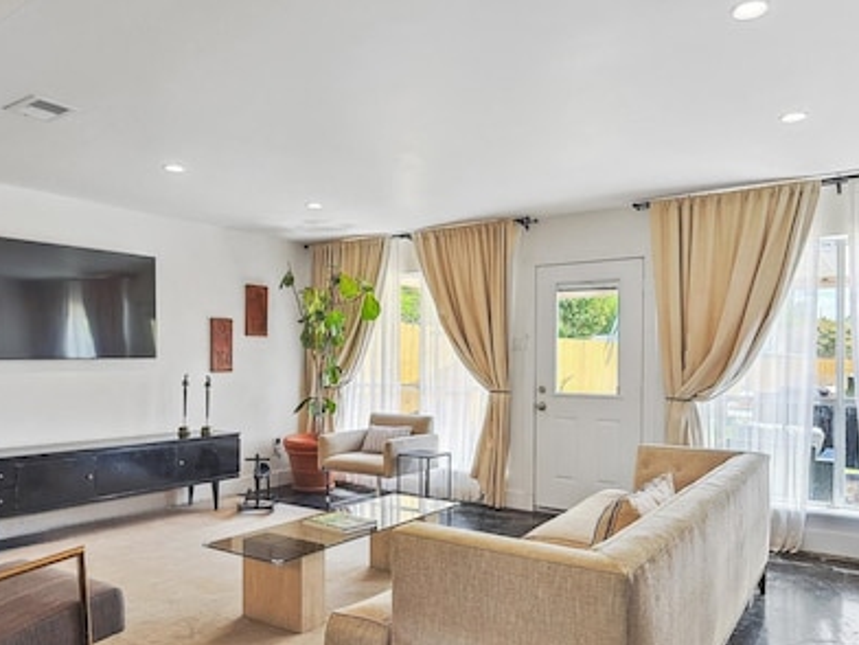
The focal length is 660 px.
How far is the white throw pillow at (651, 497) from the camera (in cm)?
273.0
